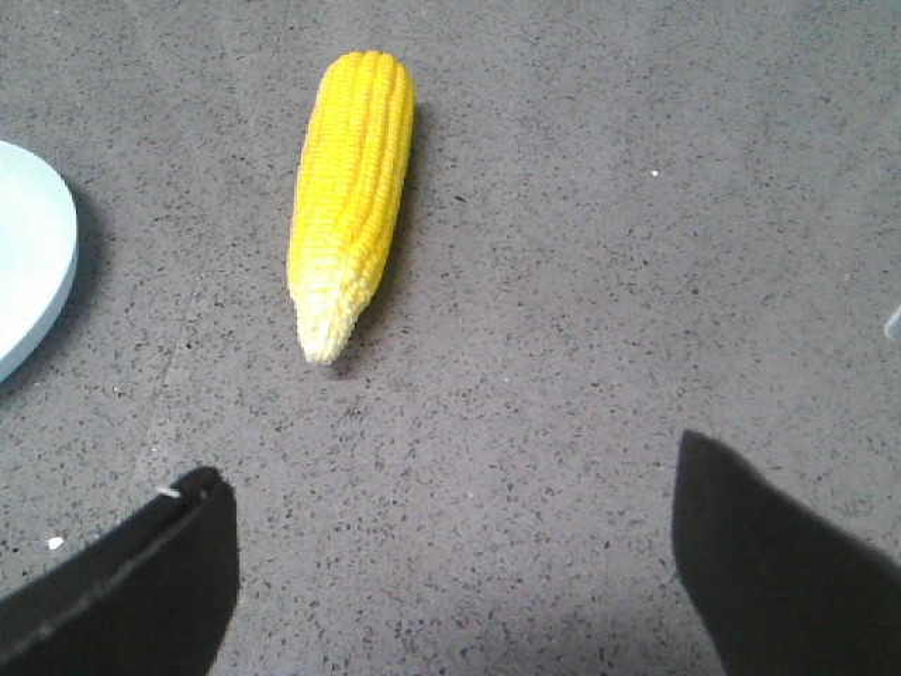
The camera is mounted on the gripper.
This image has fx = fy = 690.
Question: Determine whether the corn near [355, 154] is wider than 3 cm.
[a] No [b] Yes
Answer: [b] Yes

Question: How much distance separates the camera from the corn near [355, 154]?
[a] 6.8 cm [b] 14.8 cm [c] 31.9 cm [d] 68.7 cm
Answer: [c] 31.9 cm

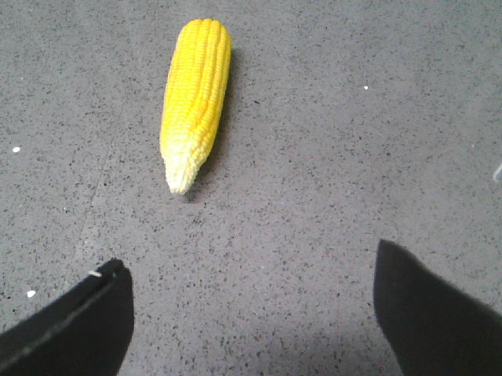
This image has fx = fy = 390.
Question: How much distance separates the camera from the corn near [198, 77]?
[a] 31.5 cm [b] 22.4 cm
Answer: [a] 31.5 cm

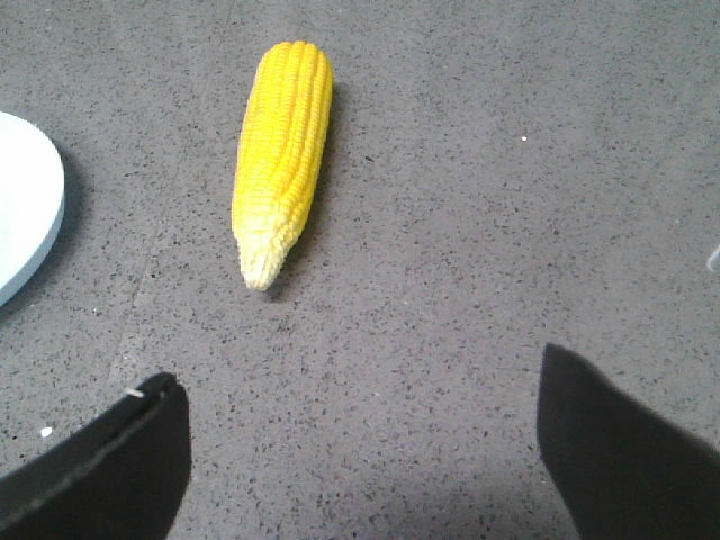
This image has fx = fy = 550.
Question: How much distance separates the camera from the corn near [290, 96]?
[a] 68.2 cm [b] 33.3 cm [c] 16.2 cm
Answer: [b] 33.3 cm

